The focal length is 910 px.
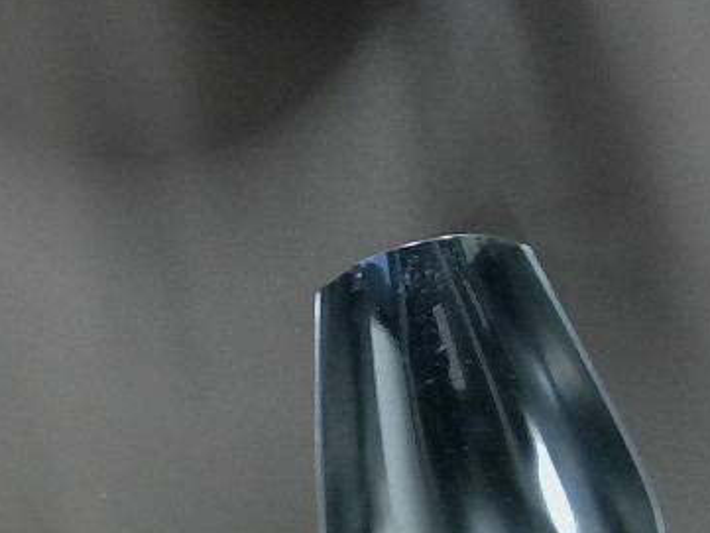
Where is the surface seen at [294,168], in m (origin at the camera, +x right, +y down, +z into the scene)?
(-0.022, -0.034, 0.322)

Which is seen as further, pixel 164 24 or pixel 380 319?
pixel 164 24

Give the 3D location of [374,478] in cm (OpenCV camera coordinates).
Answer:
(0.6, 6.4, 27.1)

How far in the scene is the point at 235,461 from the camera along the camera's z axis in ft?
1.03

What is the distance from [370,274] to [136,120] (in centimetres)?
10.7

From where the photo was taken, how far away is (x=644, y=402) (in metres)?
0.30

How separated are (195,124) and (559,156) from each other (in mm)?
127

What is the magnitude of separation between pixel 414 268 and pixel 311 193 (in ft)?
0.16

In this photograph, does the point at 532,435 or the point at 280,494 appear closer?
the point at 532,435

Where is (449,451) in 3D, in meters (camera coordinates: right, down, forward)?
(0.029, 0.056, 0.276)

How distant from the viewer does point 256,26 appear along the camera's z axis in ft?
1.08

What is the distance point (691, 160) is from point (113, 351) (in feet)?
0.68

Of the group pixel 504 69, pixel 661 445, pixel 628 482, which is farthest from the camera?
pixel 504 69

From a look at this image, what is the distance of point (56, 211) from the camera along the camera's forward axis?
331mm

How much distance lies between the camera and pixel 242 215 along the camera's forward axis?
0.32 meters

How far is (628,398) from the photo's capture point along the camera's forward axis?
0.30 metres

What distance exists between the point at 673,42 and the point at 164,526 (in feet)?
0.78

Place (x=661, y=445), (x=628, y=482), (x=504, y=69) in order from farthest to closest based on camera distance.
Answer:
(x=504, y=69), (x=661, y=445), (x=628, y=482)

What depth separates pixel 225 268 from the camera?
32.1 cm

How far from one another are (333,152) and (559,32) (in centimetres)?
8.5

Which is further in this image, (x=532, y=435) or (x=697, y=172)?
(x=697, y=172)

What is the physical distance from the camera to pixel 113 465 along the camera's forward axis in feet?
1.04

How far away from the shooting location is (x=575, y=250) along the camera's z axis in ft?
1.01
